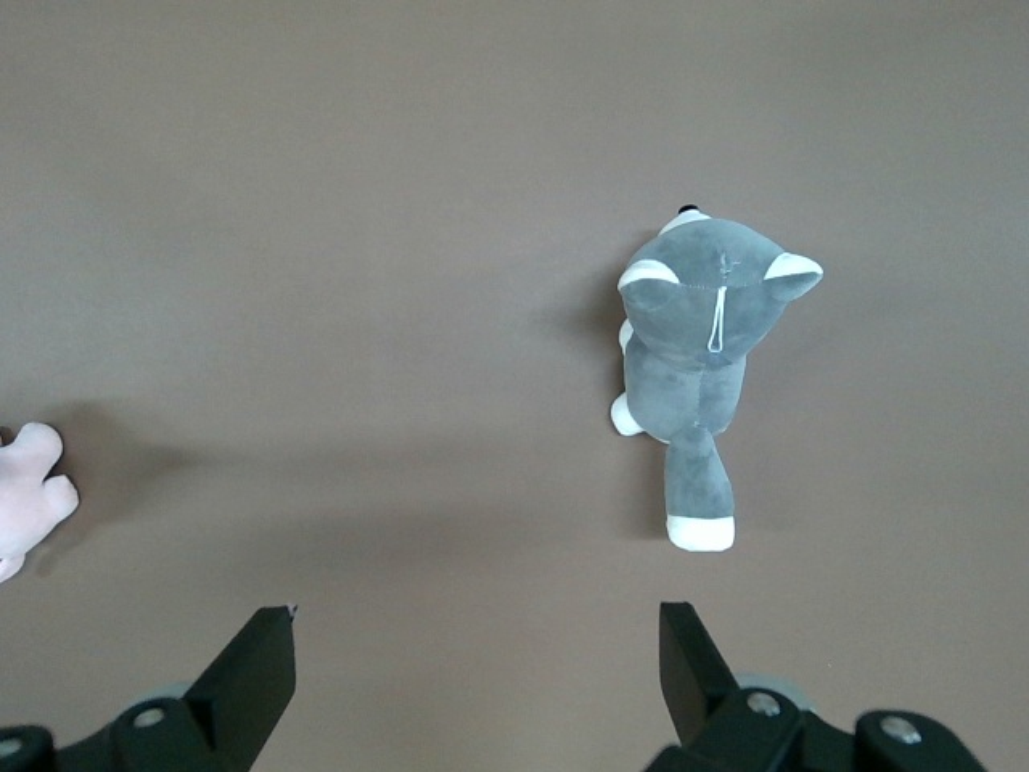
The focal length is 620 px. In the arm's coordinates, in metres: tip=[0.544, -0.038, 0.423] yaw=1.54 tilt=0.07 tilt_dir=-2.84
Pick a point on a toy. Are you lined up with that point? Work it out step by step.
Toy: pixel (705, 288)
Spot straight below the gripper: (514, 430)
Offset right in the picture ≈ 0.136 m
Offset up in the picture ≈ 0.114 m
Picture right, in the arm's axes = (cos(yaw), sin(yaw)) = (cos(1.54), sin(1.54)) = (0.031, 1.000)
Picture up, in the arm's axes = (-sin(yaw), cos(yaw)) = (-1.000, 0.031)
Move = offset right × picture right + offset up × picture up = 0.136 × (0.031, 1.000) + 0.114 × (-1.000, 0.031) = (-0.110, 0.140) m
New position = tip + move = (0.544, -0.038) + (-0.110, 0.140) = (0.434, 0.102) m
Distance to move = √((-0.110)² + 0.140²) = 0.178 m
Lined up (within 0.02 m)? 0.178 ≥ 0.02, so no
